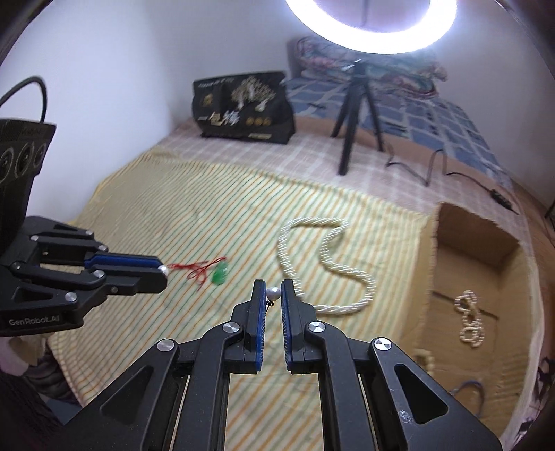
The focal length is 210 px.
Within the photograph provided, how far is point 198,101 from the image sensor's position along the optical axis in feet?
1.355

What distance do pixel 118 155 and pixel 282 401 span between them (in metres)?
0.593

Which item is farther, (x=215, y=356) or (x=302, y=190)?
(x=302, y=190)

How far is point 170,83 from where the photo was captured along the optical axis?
445 mm

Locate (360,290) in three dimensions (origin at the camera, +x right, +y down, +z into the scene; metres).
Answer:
(0.093, 0.064, 0.209)

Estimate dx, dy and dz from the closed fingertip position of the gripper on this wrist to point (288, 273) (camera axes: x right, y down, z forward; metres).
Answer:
(0.015, 0.010, 0.097)

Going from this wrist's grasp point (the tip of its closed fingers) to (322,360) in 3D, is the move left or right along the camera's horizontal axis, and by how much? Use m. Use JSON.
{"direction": "right", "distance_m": 0.017}

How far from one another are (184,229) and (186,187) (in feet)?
0.324

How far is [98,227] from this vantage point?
316 mm

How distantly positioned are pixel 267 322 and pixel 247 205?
169mm

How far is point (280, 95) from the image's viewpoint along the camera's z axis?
1.142 feet

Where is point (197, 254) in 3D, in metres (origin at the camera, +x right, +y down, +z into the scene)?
(-0.097, 0.031, 0.260)

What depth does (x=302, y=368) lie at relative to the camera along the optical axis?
2.63 inches

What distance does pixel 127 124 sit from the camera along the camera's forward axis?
400 millimetres

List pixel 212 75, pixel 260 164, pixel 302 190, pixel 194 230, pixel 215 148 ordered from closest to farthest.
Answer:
pixel 194 230 < pixel 302 190 < pixel 260 164 < pixel 215 148 < pixel 212 75

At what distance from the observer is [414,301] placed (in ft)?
0.540

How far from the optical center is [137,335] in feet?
0.643

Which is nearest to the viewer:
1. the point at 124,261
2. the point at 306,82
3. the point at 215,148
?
the point at 124,261

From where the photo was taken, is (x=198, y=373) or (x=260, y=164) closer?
(x=198, y=373)

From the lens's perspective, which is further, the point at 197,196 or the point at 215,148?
the point at 215,148

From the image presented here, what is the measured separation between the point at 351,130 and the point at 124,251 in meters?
0.414

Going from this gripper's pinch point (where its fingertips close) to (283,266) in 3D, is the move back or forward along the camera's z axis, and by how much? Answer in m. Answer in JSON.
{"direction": "forward", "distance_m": 0.105}

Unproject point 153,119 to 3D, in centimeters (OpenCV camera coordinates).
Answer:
(-32.8, -30.4, 46.1)

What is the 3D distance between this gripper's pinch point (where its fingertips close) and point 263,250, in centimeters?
12.7

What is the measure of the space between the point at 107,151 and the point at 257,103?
0.381 metres

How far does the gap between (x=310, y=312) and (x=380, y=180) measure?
0.998 feet

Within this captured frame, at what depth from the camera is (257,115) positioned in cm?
38.8
